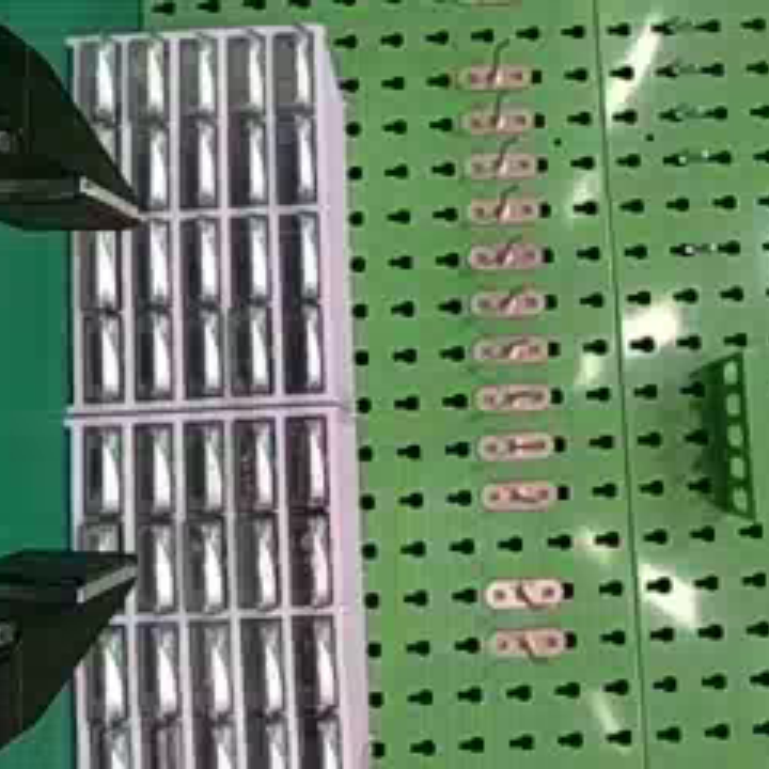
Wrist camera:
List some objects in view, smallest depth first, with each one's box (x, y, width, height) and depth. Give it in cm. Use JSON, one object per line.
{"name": "silver metal part", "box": [141, 625, 42, 96], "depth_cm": 55.3}
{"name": "silver metal part", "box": [186, 519, 41, 96], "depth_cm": 55.5}
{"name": "silver metal part", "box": [90, 628, 38, 96], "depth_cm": 55.5}
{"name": "silver metal part", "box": [192, 625, 42, 96], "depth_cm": 55.8}
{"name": "silver metal part", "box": [138, 525, 41, 90], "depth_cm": 55.8}
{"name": "silver metal part", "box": [186, 423, 41, 90], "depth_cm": 56.3}
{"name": "silver metal part", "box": [83, 429, 42, 87], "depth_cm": 56.7}
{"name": "silver metal part", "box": [135, 426, 41, 90], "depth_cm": 56.8}
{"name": "silver metal part", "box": [80, 231, 42, 80], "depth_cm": 57.6}
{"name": "silver metal part", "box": [183, 218, 38, 90], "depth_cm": 57.9}
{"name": "silver metal part", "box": [135, 221, 38, 87], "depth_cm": 58.2}
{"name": "silver metal part", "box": [179, 35, 39, 80], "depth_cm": 59.1}

